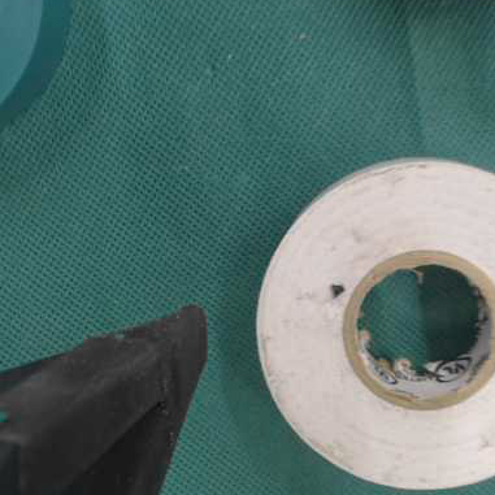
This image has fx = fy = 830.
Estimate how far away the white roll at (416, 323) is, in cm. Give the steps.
True span ≈ 7.5 cm
Edge pixels: (343, 468), (493, 174)
Apparent span = √((493 − 343)² + (468 − 174)²) = 330 px
Depth = focal length × true span / apparent span = 830 × 7.5 / 330 = 18.9 cm
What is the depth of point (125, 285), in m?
0.204
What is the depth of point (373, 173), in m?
0.180
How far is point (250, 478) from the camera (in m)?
0.213
